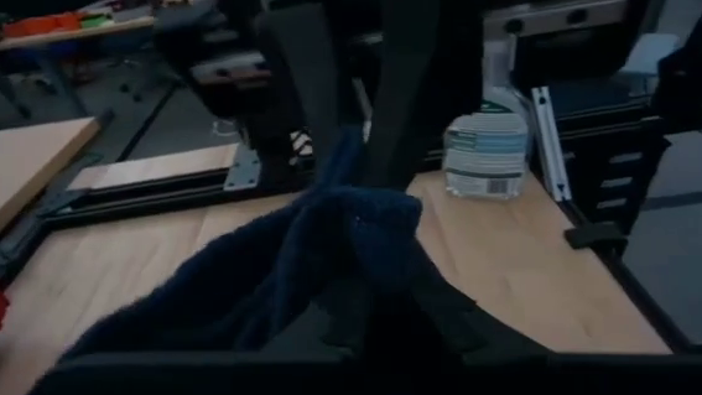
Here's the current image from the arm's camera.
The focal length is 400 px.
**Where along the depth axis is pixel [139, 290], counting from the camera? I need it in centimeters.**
Depth: 48.9 cm.

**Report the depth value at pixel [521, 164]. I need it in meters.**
0.489 m from the camera.

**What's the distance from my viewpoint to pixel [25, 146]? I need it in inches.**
The depth is 31.0 in.

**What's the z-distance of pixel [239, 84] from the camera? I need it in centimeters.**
Looks like 18.5 cm.

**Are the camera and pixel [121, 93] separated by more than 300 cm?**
yes

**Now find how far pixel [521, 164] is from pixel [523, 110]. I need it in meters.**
Roughly 0.068 m in a straight line.

